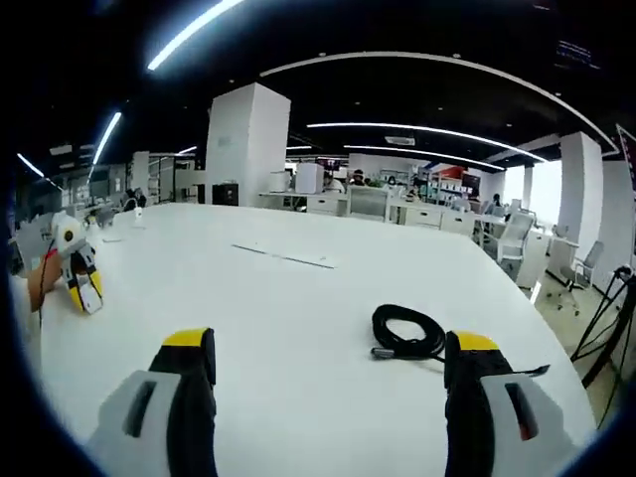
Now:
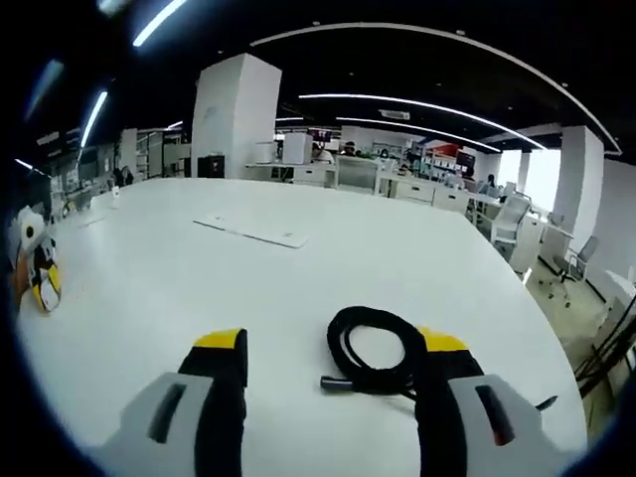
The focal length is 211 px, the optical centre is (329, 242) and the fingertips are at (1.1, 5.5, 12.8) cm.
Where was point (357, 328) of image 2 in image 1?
[390, 320]
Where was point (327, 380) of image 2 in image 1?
[377, 349]
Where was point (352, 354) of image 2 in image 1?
[392, 334]
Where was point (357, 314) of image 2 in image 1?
[391, 310]
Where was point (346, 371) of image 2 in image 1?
[387, 345]
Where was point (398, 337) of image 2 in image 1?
[422, 325]
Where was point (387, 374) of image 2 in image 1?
[417, 345]
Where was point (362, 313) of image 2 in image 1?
[394, 309]
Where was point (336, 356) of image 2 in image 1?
[378, 337]
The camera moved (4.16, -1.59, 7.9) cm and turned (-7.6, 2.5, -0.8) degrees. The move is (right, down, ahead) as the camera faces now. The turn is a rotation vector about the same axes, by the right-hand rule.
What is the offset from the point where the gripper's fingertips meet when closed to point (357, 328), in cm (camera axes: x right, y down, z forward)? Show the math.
Same point in image 1: (390, 320)
Lens distortion: small
Corrected for the turn = (390, 320) rotated by (7.6, -2.5, 0.8) degrees = (377, 290)
Disparity in y = 290 - 328 = -38 px
Pixels from centre = 290 - 242 = 48 px
Depth = (focal length * move down - pixels from centre * move ahead) / disparity = (211 * (-1.59) - 48 * 7.9) / (-38) = (-335.49 - 379.2) / (-38) = -714.69 / (-38) = 18.8 cm
Right of the camera: about 2.7 cm
Down from the camera: about 8.2 cm
From the fingertips = (right, down, depth) - fingertips = (2.7, 8.2, 18.8) - (1.1, 5.5, 12.8) = (1.6, 2.7, 6.0) cm
If I closed now, would that point be between the fingertips? no
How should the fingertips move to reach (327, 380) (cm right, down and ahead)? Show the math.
Same point in image 1: (377, 349)
Lens distortion: too large to triangulate
Depth by eye: about 13.3 cm
Right of the camera: about -0.2 cm
Down from the camera: about 10.3 cm
From the fingertips = (right, down, depth) - fingertips = (-0.2, 10.3, 13.3) - (1.1, 5.5, 12.8) = (-1.3, 4.8, 0.5) cm
If I closed now, would that point be between the fingertips? no
